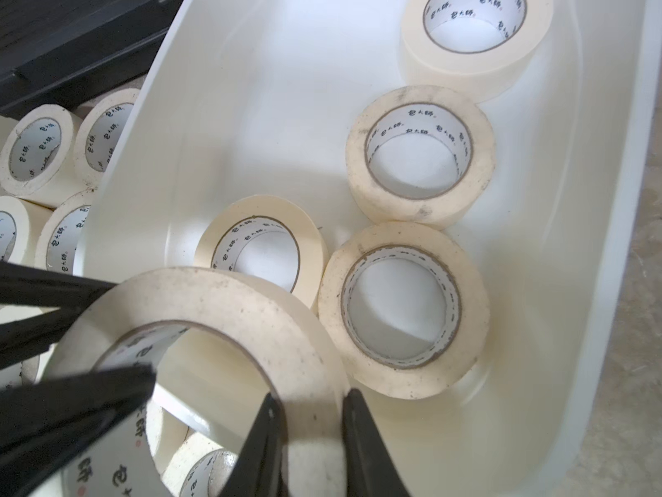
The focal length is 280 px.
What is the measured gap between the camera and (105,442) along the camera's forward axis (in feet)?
0.34

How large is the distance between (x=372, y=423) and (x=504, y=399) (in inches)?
5.30

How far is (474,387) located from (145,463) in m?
0.20

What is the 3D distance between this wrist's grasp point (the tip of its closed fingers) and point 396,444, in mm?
116

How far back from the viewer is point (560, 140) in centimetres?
21.7

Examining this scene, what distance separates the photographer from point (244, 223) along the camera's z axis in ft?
0.79

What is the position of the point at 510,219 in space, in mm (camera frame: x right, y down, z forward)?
(143, -22, 236)

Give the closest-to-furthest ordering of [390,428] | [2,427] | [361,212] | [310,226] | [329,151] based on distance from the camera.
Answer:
[2,427] → [390,428] → [310,226] → [361,212] → [329,151]

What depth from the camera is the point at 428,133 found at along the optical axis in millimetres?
265

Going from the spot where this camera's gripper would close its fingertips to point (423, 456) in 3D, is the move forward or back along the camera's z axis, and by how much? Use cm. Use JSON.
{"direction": "forward", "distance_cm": 7.6}

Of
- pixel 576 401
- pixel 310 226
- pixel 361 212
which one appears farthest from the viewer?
pixel 361 212

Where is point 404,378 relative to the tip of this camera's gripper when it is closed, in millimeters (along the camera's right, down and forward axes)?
(54, 29, 94)

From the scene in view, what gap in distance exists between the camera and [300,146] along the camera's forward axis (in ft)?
0.94

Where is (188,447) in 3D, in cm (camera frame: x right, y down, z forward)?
(-10.8, 14.0, 20.4)

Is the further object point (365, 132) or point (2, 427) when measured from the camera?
point (365, 132)

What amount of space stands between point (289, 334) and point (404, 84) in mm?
278

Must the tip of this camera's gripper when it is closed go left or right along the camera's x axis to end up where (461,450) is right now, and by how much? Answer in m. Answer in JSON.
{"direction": "right", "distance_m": 0.081}

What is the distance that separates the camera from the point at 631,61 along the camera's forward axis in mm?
170

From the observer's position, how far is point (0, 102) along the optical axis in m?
0.32

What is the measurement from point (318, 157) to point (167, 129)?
0.14 metres

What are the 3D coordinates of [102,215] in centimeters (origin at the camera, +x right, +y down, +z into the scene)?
(-17.9, -2.4, 20.5)

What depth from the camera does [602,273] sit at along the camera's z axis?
14.1 cm

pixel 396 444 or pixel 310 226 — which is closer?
pixel 396 444

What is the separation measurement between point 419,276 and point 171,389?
196 mm

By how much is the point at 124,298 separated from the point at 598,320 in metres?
0.20

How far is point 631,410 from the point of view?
20.3cm

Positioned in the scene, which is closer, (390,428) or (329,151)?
(390,428)
